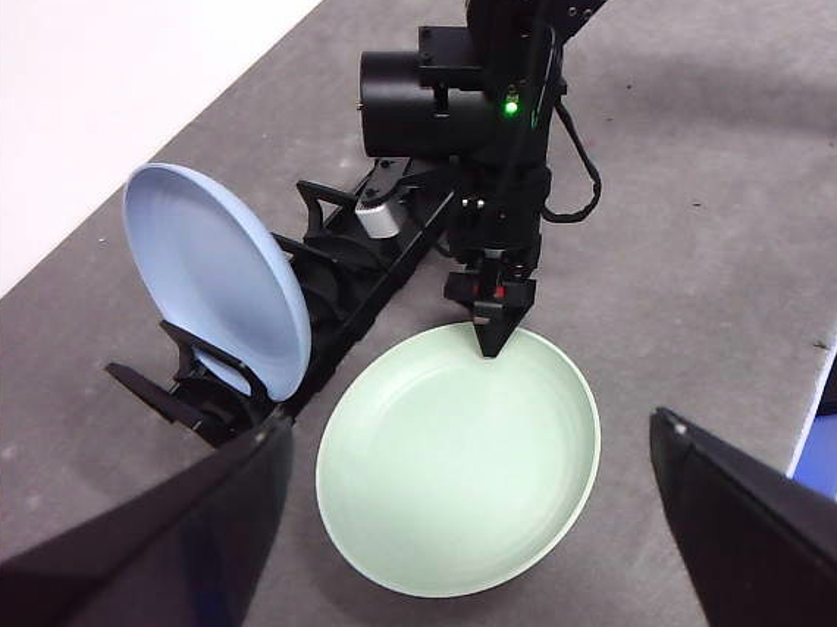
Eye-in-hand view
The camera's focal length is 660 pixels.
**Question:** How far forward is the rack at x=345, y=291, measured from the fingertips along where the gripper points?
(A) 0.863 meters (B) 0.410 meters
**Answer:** B

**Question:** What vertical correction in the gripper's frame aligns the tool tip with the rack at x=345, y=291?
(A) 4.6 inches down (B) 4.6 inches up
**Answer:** A

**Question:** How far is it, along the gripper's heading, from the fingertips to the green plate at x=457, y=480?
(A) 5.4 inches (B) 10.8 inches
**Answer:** B

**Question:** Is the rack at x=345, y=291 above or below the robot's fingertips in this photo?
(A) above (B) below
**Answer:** A

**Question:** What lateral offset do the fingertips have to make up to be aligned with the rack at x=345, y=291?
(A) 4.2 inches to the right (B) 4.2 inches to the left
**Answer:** B

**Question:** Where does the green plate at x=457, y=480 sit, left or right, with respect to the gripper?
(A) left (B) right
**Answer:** A

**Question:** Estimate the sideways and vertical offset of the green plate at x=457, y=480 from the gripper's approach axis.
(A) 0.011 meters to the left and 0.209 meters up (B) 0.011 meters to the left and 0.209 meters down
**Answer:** B

